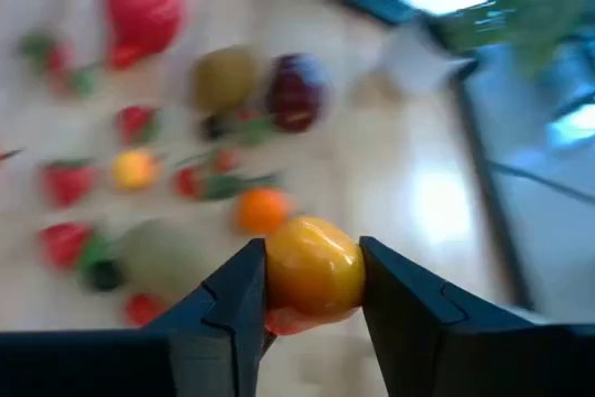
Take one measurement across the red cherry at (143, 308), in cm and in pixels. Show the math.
True span ≈ 2.3 cm
Edges: (130, 322), (154, 298)
Span in the image = √((154 − 130)² + (322 − 298)²) = 34 px
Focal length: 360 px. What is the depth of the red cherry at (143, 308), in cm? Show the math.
Distance from the camera = focal length × true span ÷ span in the image = 360 × 2.3 ÷ 34 = 24.4 cm
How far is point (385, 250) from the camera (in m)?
0.09
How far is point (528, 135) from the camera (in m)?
2.40
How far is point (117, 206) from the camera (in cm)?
28.2
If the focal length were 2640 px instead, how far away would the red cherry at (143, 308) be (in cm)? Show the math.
Distance from the camera = focal length × true span ÷ span in the image = 2640 × 2.3 ÷ 34 = 178.6 cm
